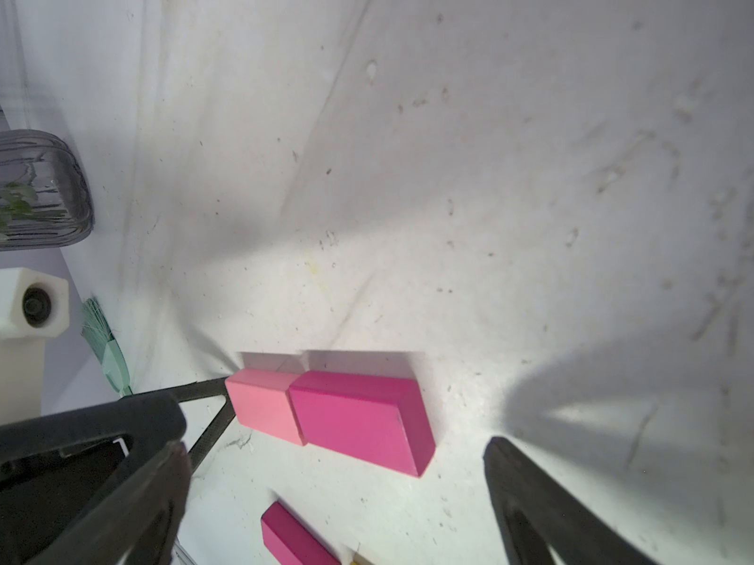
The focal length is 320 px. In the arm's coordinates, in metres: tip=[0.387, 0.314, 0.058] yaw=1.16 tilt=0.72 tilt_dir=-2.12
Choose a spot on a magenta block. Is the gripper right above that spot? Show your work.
Magenta block: pixel (360, 415)
Going straight down, the gripper lands at: (380, 410)
Offset right in the image ≈ -0.009 m
Offset up in the image ≈ -0.007 m
Image right, in the arm's axes = (cos(yaw), sin(yaw)) = (cos(1.16), sin(1.16)) = (0.399, 0.917)
Image up, in the arm's axes = (-sin(yaw), cos(yaw)) = (-0.917, 0.399)
Move = offset right * image right + offset up * image up = -0.009 * (0.399, 0.917) + (-0.007) * (-0.917, 0.399) = (0.003, -0.011) m
New position = tip + move = (0.387, 0.314) + (0.003, -0.011) = (0.390, 0.303) m
Length of the move = sqrt(0.003^2 + (-0.011)^2) = 0.011 m
Lined up (within 0.02 m)? 0.011 < 0.02, so yes
